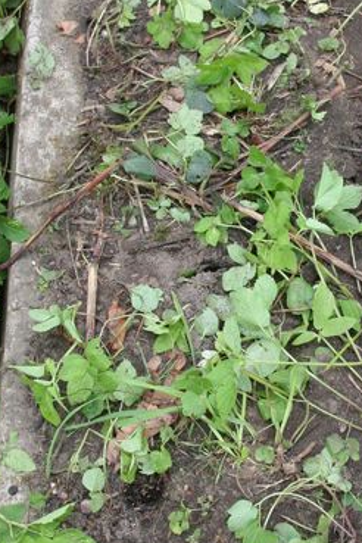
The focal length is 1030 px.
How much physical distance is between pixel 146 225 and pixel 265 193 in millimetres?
302

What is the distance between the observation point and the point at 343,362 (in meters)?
2.39

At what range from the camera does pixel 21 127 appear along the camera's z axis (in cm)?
259

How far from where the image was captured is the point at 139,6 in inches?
103

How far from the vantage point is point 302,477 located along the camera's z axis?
91.6 inches

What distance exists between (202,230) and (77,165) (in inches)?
14.3

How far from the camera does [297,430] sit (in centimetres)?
235

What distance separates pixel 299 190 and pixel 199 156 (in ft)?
0.85

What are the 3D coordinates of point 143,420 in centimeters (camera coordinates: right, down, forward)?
(-8, 33, 233)

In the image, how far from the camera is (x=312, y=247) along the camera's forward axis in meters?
2.43

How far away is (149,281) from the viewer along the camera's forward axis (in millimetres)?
2471

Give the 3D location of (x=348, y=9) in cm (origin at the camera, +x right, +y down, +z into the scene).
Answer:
(43, -68, 261)

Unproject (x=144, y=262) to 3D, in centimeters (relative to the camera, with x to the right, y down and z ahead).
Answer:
(-9, -2, 249)

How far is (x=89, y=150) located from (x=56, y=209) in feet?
0.55

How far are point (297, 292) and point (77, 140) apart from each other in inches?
26.7

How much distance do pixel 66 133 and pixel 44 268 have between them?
35 centimetres

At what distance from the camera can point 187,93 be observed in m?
2.54

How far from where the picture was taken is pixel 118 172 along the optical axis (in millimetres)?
2537
